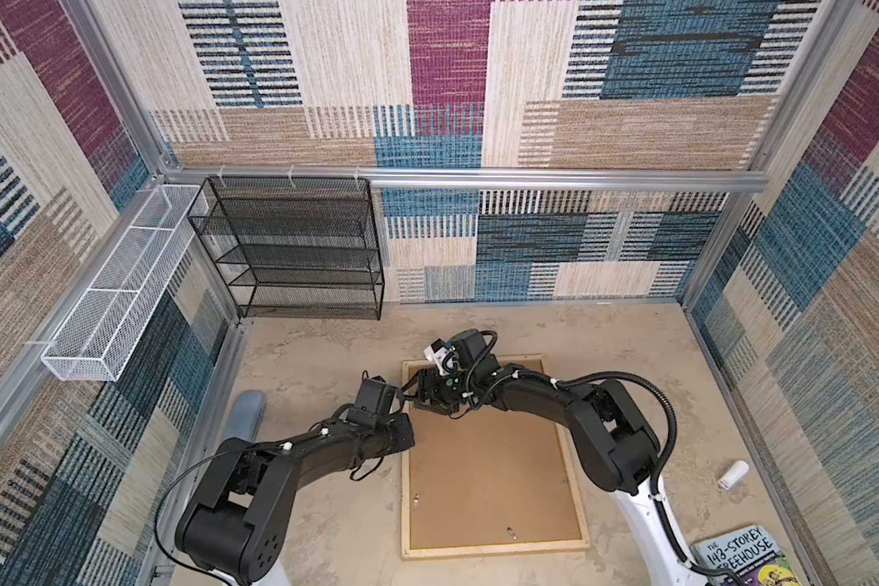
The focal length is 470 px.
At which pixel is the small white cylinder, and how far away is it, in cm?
(738, 470), 90.9 cm
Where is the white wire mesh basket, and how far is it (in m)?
(100, 336), 0.720 m
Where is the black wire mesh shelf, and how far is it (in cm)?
(284, 248), 113.0 cm
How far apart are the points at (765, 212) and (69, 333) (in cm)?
125.8
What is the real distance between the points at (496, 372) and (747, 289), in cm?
63.0
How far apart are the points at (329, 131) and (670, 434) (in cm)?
79.5
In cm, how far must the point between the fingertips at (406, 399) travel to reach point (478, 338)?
23.5
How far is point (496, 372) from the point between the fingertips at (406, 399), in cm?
24.8
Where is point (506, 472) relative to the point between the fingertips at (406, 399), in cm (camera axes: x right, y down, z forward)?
20.3, 13.8, -6.3
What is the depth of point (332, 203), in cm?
103.8
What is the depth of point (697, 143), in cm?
95.0
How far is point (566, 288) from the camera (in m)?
1.25
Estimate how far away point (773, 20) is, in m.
0.79
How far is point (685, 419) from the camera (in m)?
1.02
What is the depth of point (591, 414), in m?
0.62
